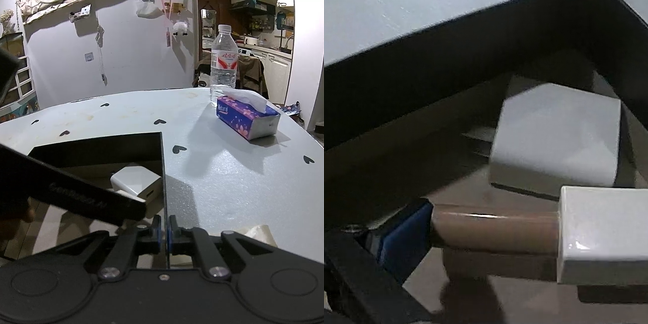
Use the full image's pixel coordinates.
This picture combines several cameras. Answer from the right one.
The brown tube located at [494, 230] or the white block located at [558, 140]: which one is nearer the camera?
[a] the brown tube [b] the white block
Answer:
[a]
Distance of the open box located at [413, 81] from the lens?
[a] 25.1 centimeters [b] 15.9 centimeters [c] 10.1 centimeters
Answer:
[b]
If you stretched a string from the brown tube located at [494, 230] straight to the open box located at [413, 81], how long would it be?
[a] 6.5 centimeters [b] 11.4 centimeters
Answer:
[a]
